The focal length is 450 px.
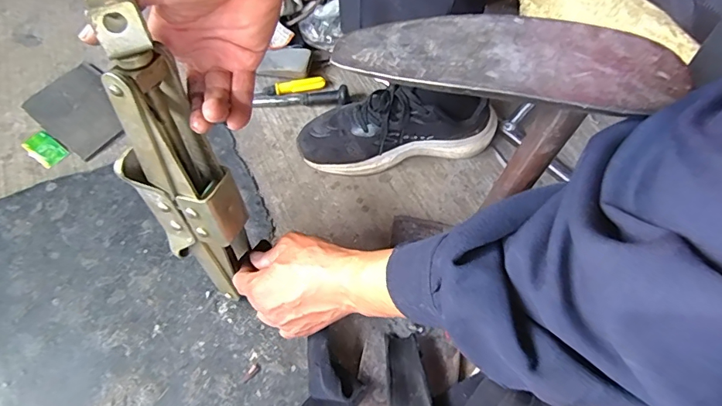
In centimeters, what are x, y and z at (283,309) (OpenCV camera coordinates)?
(-6.9, 9.4, 39.6)

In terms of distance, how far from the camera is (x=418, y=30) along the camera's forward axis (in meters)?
0.217

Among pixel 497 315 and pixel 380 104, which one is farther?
pixel 380 104

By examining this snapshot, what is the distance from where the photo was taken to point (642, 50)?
0.667 feet

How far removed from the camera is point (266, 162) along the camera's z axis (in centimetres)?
59.6

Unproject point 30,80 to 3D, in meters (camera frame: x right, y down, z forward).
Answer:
(-0.476, -0.177, 0.636)

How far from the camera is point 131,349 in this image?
0.459m

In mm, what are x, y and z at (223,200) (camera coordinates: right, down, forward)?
(-117, -2, 377)

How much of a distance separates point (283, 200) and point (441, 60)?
0.395 m

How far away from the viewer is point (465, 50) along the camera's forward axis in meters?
0.204

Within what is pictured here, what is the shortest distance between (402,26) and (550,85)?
0.077 meters

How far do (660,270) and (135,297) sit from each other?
496 millimetres

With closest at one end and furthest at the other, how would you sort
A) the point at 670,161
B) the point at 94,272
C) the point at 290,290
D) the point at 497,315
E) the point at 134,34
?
the point at 670,161 → the point at 497,315 → the point at 134,34 → the point at 290,290 → the point at 94,272

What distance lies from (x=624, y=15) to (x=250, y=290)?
400mm

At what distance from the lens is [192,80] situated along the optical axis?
0.344 meters

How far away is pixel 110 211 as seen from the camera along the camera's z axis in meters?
0.538

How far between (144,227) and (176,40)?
27.7 cm

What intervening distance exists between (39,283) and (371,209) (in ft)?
1.257

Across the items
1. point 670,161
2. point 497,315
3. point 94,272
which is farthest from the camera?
point 94,272

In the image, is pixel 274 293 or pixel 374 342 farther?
pixel 374 342

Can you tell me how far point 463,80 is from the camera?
0.634 feet

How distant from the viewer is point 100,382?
44.1cm

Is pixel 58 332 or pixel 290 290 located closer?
pixel 290 290
